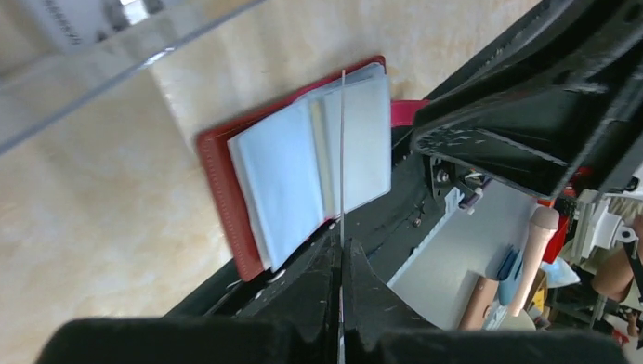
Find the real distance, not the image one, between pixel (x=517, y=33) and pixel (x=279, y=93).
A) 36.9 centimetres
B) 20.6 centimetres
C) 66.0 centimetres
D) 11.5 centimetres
A
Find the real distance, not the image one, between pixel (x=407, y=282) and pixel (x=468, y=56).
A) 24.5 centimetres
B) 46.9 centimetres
A
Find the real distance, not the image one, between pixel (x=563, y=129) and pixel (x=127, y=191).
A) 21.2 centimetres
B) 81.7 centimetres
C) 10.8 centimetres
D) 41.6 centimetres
A
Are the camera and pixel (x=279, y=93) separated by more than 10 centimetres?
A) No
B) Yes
B
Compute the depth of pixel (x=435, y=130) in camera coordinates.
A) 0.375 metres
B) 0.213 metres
B
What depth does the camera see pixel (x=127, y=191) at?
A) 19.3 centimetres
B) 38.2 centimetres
A
